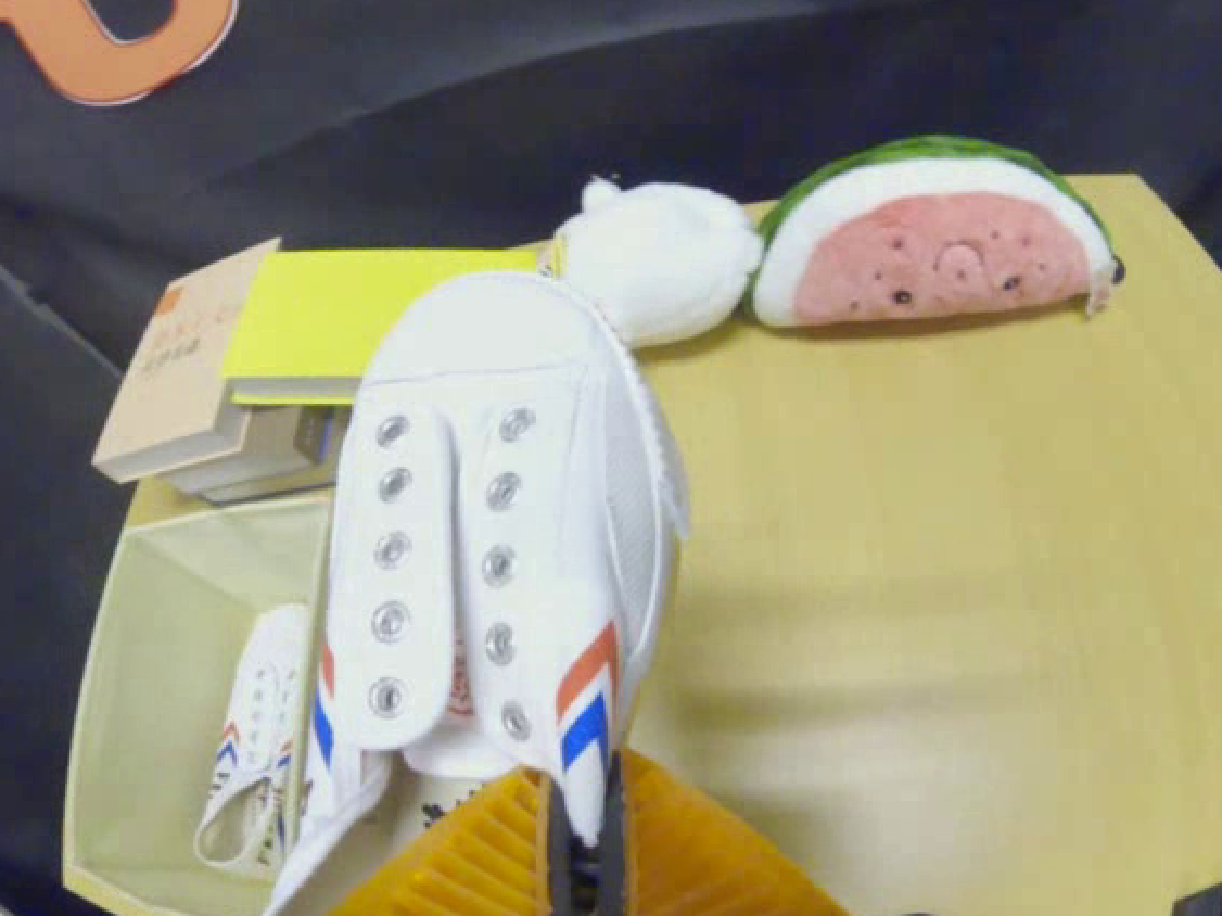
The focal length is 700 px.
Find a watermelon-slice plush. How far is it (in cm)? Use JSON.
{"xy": [932, 242], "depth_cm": 41.7}
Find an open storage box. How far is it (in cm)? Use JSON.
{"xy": [159, 693], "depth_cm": 39.3}
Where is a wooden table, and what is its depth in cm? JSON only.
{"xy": [1027, 584], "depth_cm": 36.7}
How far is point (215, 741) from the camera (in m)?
0.430
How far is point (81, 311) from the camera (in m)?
0.754
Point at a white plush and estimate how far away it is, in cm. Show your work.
Position in the image: (663, 255)
Edge pixels: (557, 260), (755, 271)
Apparent size = sqrt((755 - 557)^2 + (271 - 260)^2) = 198 px
Real size: about 14.7 cm
Distance from the camera = focal length * real size / apparent size = 700 * 14.7 / 198 = 52.0 cm
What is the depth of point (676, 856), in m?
0.100
